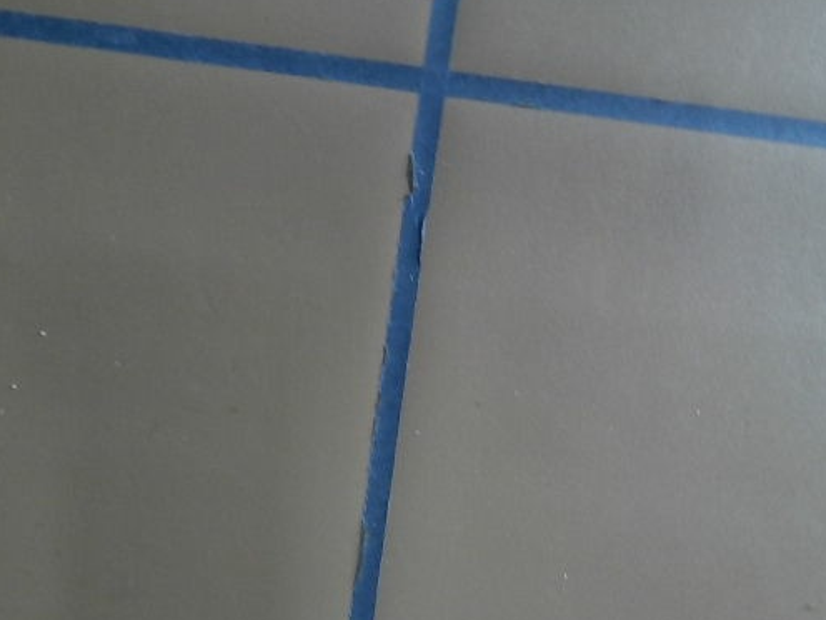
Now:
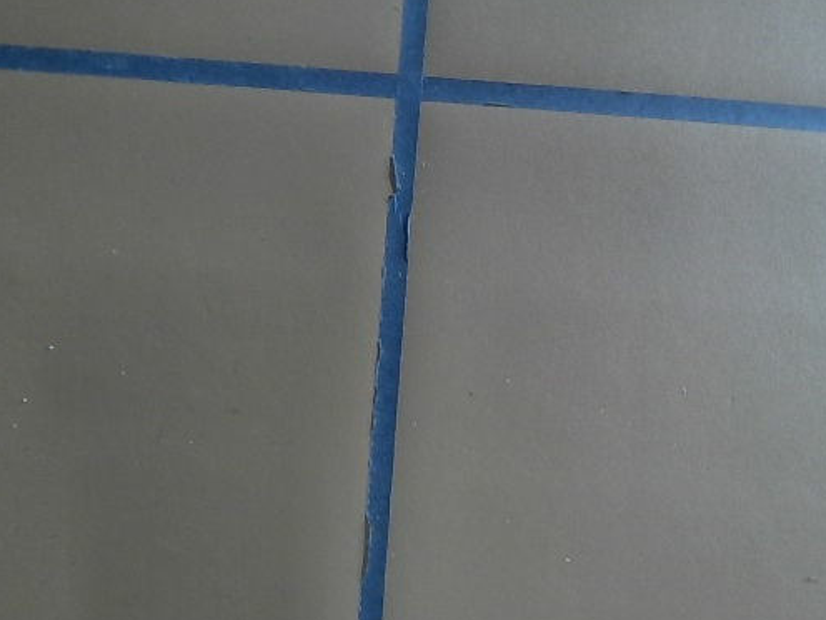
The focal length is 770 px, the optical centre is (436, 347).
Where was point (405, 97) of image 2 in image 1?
[429, 92]
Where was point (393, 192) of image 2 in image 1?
[410, 191]
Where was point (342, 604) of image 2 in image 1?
[335, 609]
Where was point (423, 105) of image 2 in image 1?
[448, 102]
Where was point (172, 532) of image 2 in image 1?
[165, 528]
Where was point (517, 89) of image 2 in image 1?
[546, 89]
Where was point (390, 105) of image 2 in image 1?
[413, 100]
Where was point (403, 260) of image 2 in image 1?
[417, 264]
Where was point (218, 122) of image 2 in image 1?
[230, 106]
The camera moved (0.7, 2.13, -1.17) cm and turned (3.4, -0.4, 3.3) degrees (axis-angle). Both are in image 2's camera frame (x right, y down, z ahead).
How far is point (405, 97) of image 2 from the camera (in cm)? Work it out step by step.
In image 1: (429, 92)
Lens distortion: small
Corrected for the turn = (429, 92) rotated by (-3.4, 0.4, -3.3) degrees = (421, 142)
Parallax in y = 142 - 97 = 45 px
Pixels from centre = 142 - 347 = -205 px
Depth = (focal length · move down - pixels from centre · move ahead) / parallax = (770 · 2.13 - (-205) · (-1.17)) / 45 = (1640.1 - 239.85) / 45 = 1400.25 / 45 = 31.1 cm
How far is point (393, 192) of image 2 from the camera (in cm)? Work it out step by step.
In image 1: (410, 191)
Lens distortion: small
Corrected for the turn = (410, 191) rotated by (-3.4, 0.4, -3.3) degrees = (408, 240)
Parallax in y = 240 - 192 = 48 px
Pixels from centre = 240 - 347 = -107 px
Depth = (focal length · move down - pixels from centre · move ahead) / parallax = (770 · 2.13 - (-107) · (-1.17)) / 48 = (1640.1 - 125.19) / 48 = 1514.91 / 48 = 31.6 cm
